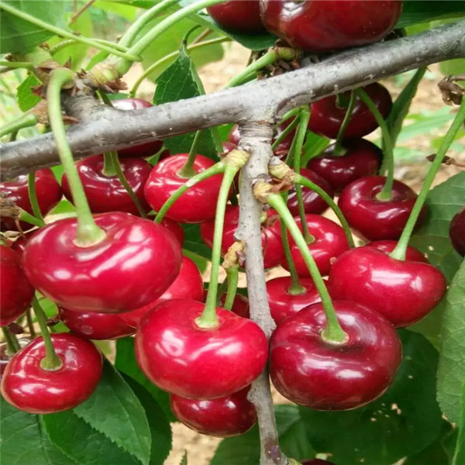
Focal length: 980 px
Query: Please determine whether the spot at (40, 30) is closer to the camera than the cherry stem at pixel (68, 161). Write 1 for yes and 0 for no.
Result: 0
Query: Compute the depth of the red cherry at pixel (104, 263) in camera coordinates. Measure in cm.
Result: The camera is 16.0 centimetres from the red cherry at pixel (104, 263).
Query: From the red cherry at pixel (104, 263), how far is the cherry stem at pixel (68, 161) (cm)?
Result: Looks like 1.8 centimetres.
Query: Compute the depth of the spot at (34, 7) in camera coordinates. Measure in cm.
Result: Estimated at 19.1 centimetres.
